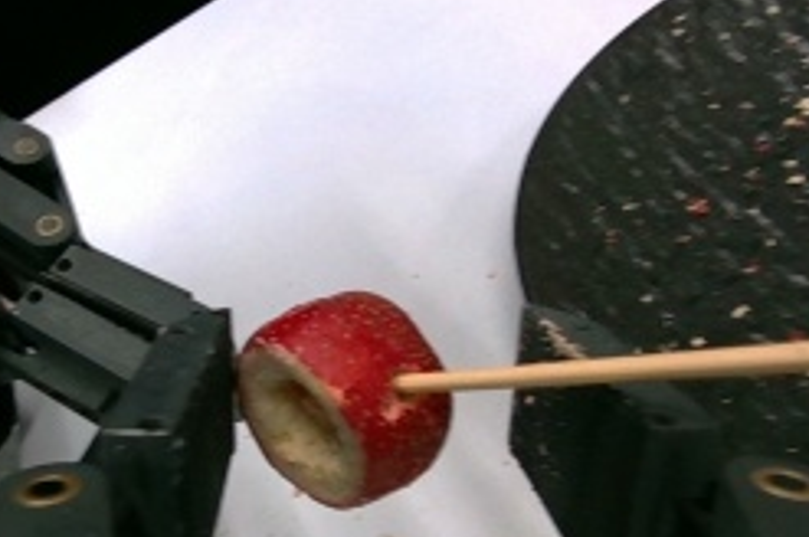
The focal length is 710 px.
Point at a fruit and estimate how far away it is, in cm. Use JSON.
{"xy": [345, 394], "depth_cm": 8.4}
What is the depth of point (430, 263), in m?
0.220
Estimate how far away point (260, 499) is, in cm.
18.9
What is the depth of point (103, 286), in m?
0.131
